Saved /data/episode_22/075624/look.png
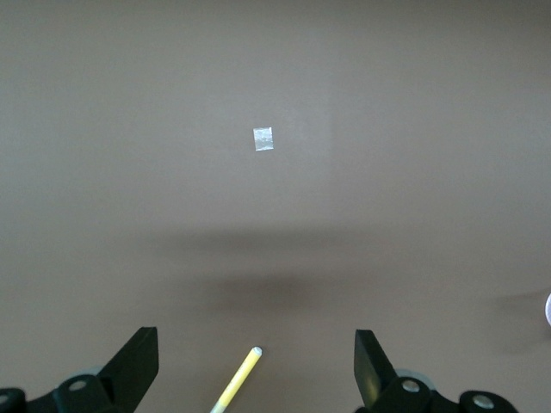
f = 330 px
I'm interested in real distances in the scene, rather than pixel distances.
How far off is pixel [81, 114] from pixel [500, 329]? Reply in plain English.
~0.668 m
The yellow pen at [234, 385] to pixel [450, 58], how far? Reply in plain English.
Close to 0.545 m.
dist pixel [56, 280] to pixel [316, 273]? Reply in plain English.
Estimated: 0.366 m.
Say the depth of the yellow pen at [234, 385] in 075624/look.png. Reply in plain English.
About 0.476 m from the camera.
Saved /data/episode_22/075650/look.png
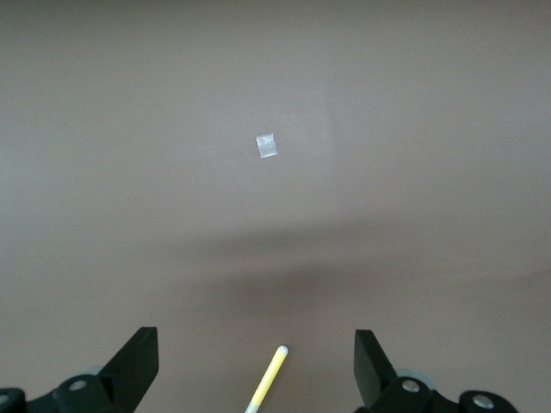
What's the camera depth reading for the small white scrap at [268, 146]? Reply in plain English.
About 0.468 m.
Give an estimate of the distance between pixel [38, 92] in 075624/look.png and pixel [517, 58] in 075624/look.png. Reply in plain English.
Looks like 0.642 m.
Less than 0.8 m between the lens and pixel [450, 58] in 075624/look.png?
Yes
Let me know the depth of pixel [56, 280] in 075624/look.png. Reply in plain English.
0.464 m or so.
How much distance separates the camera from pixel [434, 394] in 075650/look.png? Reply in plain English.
It's 0.103 m away.
